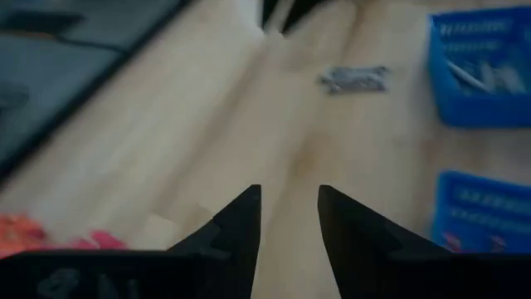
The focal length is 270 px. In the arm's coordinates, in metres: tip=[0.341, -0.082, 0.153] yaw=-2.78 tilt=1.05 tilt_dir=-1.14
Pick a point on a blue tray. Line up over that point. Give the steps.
Blue tray: at (476, 36)
Where the gripper would land: (303, 292)
Error right in the picture ≈ 0.247 m
Error up in the picture ≈ 0.278 m
Picture right, in the arm's axes = (cos(yaw), sin(yaw)) = (cos(-2.78), sin(-2.78)) = (-0.935, -0.354)
Picture up, in the arm's axes = (-sin(yaw), cos(yaw)) = (0.354, -0.935)
Move = error right * picture right + error up * picture up = 0.247 * (-0.935, -0.354) + 0.278 * (0.354, -0.935) = (-0.133, -0.347) m
Target = tip + move = (0.341, -0.082) + (-0.133, -0.347) = (0.208, -0.429) m
Length of the move = sqrt((-0.133)^2 + (-0.347)^2) = 0.372 m
Lined up to begin with (within 0.02 m)? 0.372 >= 0.02, so no
